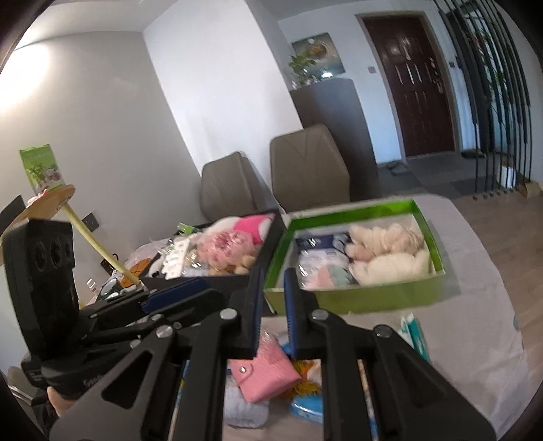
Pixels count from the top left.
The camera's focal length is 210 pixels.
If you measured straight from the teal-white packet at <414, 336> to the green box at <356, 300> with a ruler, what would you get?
Taking depth into account, the teal-white packet at <414, 336> and the green box at <356, 300> are 10.2 cm apart.
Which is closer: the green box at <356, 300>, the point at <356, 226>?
Weighing the green box at <356, 300> against the point at <356, 226> for camera distance, the nearer is the green box at <356, 300>.
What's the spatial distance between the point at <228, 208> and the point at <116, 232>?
The point at <228, 208> and the point at <116, 232> sit about 78.6 cm from each other.
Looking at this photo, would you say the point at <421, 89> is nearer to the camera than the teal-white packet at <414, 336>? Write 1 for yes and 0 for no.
0
